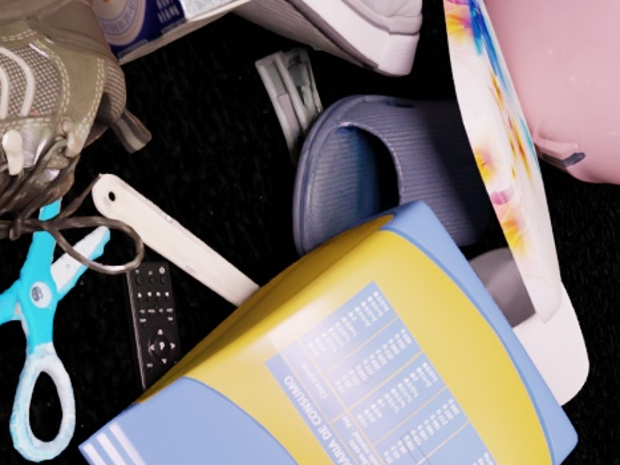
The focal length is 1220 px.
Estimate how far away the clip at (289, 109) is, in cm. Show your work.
Edges: (257, 60), (297, 160)
Physical size ~ 6.5 cm
Size in the image = sqrt((297 - 257)**2 + (160 - 60)**2) = 108 px
Depth = focal length * physical size / size in the image = 1220 * 6.5 / 108 = 73.4 cm
